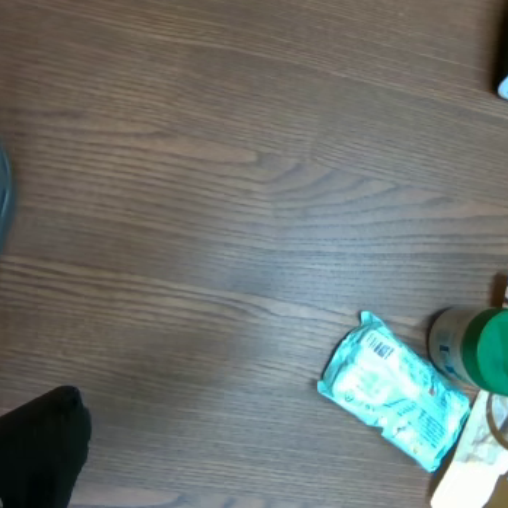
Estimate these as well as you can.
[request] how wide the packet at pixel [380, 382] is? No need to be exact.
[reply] 0.07 m
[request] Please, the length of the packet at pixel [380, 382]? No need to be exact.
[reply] 0.12 m
